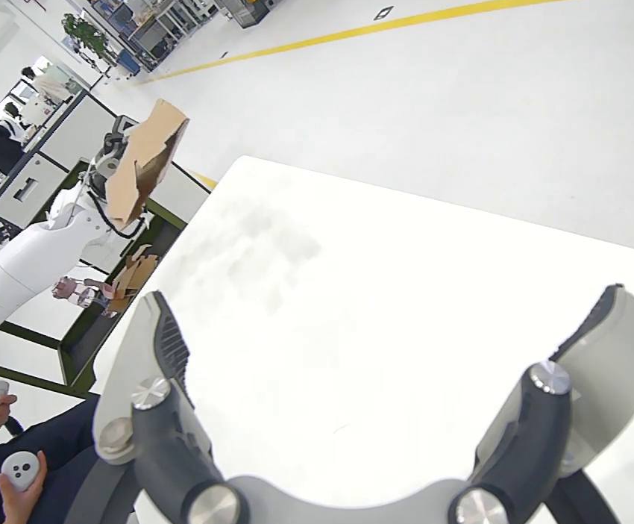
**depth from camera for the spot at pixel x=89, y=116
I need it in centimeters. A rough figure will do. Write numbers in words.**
One hundred seventy centimetres.

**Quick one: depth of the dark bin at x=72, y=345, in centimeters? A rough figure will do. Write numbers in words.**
One hundred thirty-five centimetres.

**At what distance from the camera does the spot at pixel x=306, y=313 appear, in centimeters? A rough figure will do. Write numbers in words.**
Fifty-one centimetres.

